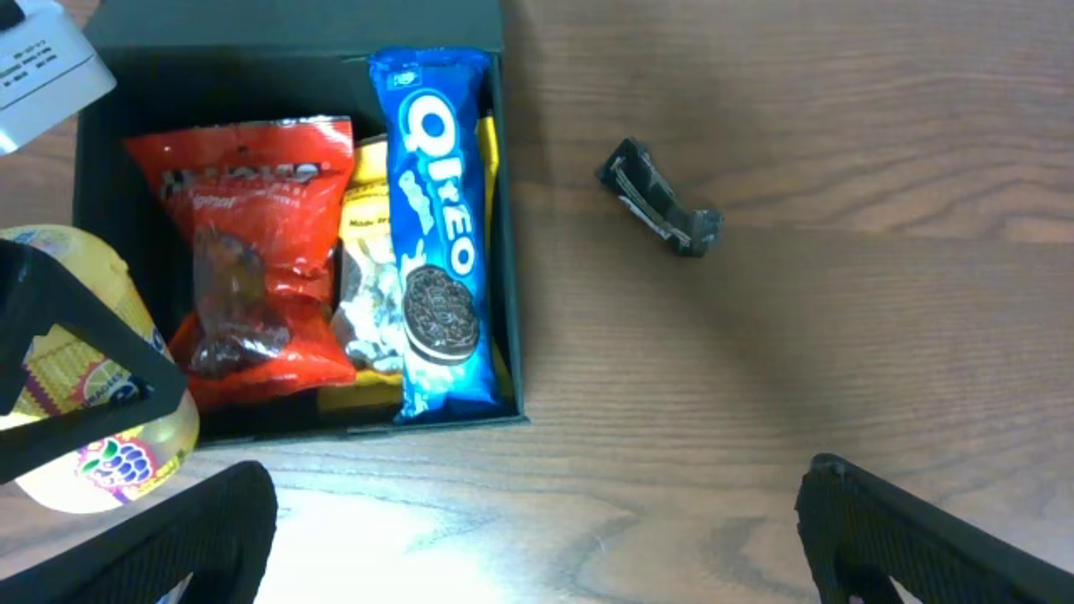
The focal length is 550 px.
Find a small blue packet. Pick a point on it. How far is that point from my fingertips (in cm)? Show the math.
Where the fingertips would meet: at (530, 499), depth: about 9.5 cm
Small blue packet: at (427, 81), depth: about 25.2 cm
Forward = object depth - fingertip depth = 25.2 - 9.5 = 15.7 cm
Right of the fingertips: about -4.8 cm
Down from the fingertips: about -13.6 cm
Total distance = sqrt(forward^2 + right^2 + down^2) = sqrt(15.7^2 + (-4.8)^2 + (-13.6)^2) = 21.3 cm
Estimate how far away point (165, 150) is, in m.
0.284
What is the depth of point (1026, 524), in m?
0.340
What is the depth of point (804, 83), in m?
0.376
